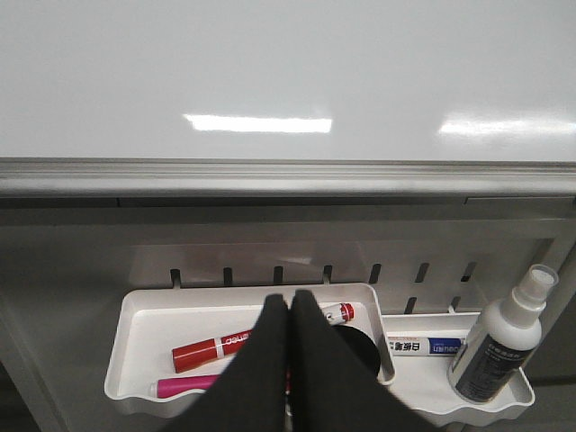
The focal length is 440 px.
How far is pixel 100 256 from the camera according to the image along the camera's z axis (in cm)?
32.1

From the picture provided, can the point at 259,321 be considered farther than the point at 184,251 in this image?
No

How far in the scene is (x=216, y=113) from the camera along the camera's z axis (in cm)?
24.4

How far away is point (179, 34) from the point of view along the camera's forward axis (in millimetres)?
237

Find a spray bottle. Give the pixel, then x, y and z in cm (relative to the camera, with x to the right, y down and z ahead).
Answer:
(499,338), at (14.5, 9.2, 30.9)

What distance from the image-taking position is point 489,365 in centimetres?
32.8

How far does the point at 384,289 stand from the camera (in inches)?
14.81

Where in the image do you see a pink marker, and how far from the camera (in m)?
[184, 388], 0.304 m

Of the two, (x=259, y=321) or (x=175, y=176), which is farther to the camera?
(x=175, y=176)

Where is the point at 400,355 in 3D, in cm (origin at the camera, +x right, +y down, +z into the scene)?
(9.5, 13.1, 38.9)

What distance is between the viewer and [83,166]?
0.780 feet

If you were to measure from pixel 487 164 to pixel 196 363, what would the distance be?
0.240 meters

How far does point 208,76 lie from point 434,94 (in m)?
0.129

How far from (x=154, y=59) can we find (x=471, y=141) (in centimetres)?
18.4

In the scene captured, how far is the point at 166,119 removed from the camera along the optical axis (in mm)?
241

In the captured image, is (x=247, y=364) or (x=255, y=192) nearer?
(x=247, y=364)

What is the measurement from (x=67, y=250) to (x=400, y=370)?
28.1 cm

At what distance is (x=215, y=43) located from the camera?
0.240 m

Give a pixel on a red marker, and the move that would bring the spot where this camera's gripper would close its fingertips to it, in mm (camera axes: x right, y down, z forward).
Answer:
[211, 349], offset (-60, 74, 211)

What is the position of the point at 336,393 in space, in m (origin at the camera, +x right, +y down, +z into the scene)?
(0.007, 0.030, 0.070)

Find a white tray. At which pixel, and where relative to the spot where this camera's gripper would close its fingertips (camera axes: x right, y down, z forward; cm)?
(136, 325), offset (-12.0, 6.0, 22.5)
